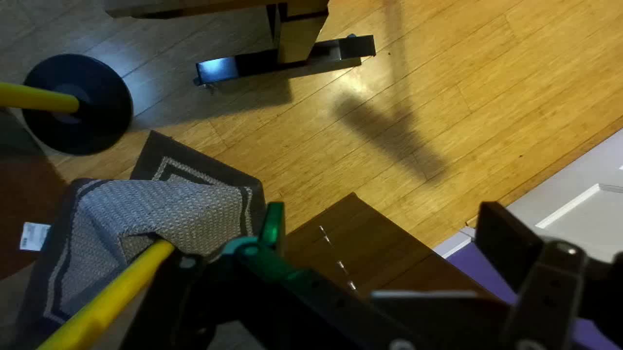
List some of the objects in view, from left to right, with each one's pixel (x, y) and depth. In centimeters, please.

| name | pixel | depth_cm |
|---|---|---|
| yellow pole | [16, 96] | 92.7 |
| yellow pole | [81, 331] | 64.4 |
| black round base | [105, 113] | 130.6 |
| gray woven rug | [178, 194] | 125.2 |
| black metal stand | [340, 53] | 126.9 |
| dark brown wooden cabinet | [376, 253] | 85.6 |
| white door | [581, 205] | 125.3 |

